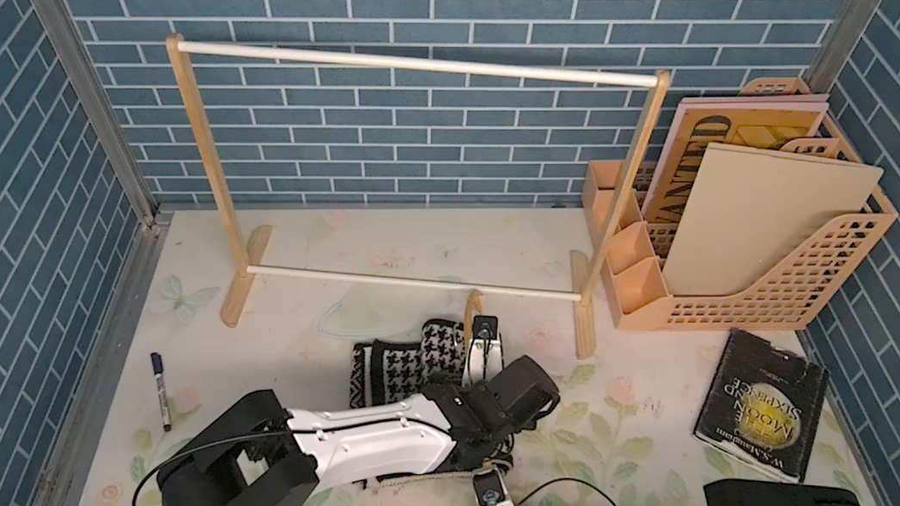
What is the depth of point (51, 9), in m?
0.930
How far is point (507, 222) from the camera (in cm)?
121.6
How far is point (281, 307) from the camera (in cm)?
108.5
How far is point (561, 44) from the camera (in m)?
1.005
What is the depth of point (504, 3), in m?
0.953
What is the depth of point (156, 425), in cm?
94.8
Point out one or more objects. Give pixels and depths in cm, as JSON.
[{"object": "peach plastic file organizer", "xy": [755, 223], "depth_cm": 95.4}, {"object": "black book gold cover", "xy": [763, 402], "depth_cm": 95.7}, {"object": "wooden clothes rack", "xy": [250, 256], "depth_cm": 112.0}, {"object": "beige board in organizer", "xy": [752, 201], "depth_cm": 92.8}, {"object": "pink book in organizer", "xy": [698, 123], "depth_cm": 96.9}]
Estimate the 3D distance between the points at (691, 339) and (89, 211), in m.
1.030
